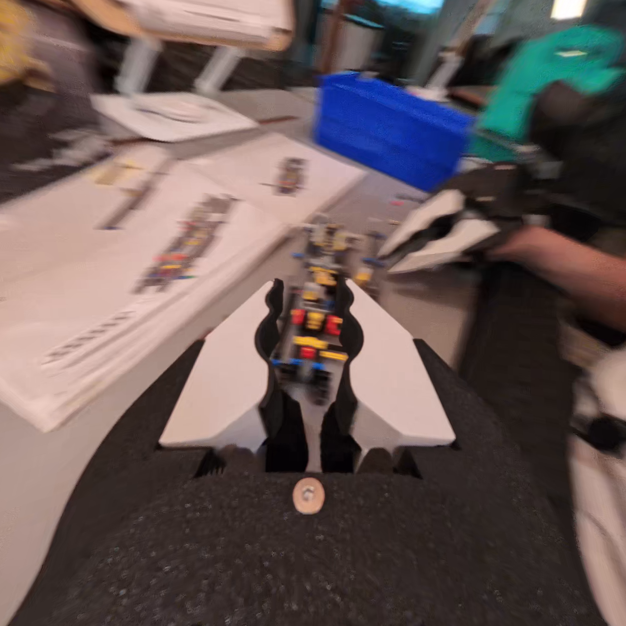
The image puts the blue bin at (x=390, y=129) at a depth of 0.461 m.
In the real scene, point (x=280, y=358) and point (x=163, y=27) are separated by 0.404 m, point to point.
The offset in depth of point (x=471, y=352) relative to point (x=146, y=407) is 0.178 m.
Of the two, point (x=383, y=168) and the chassis at (x=315, y=325), the farther is point (x=383, y=168).
In the depth comparison of point (x=409, y=170) and point (x=163, y=27), the closer one is point (x=163, y=27).
Point (x=280, y=358) has a depth from the camera of 0.212 m.
